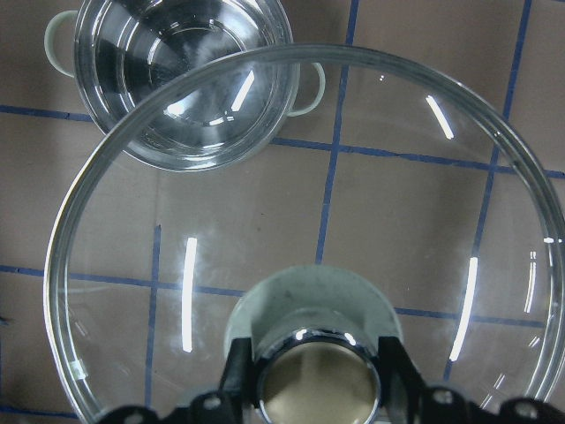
* **camera-nearest of pixel 491,291 and pixel 165,53:** Pixel 165,53
* **range to pixel 87,60:** 44 centimetres
* **farther from viewpoint pixel 9,21 vs pixel 4,378:** Pixel 4,378
* **3D distance between pixel 4,378 and pixel 165,53:** 56 centimetres
* **Euclidean pixel 9,21–pixel 491,291:** 79 centimetres
* **pixel 104,201 distance from lens:** 60 centimetres
* **camera depth of pixel 358,75:** 57 centimetres
